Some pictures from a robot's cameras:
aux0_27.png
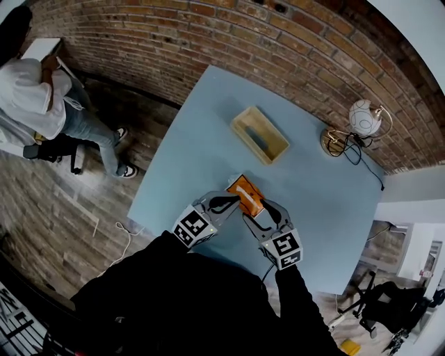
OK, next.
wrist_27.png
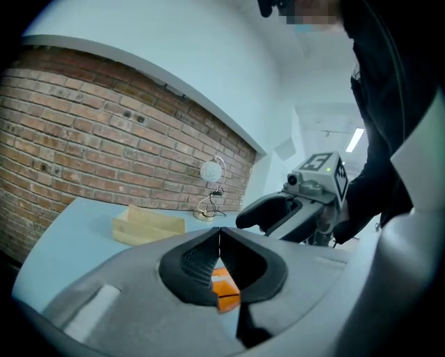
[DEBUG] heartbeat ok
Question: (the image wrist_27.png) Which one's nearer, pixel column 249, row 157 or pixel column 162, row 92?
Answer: Pixel column 162, row 92

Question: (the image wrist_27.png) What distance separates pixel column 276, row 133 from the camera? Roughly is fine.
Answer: 1014mm

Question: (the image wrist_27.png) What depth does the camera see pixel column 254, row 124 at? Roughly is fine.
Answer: 828mm

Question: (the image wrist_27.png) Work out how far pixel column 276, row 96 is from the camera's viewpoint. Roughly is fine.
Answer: 1098mm

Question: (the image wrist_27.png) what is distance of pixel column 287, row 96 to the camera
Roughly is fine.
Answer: 1083mm

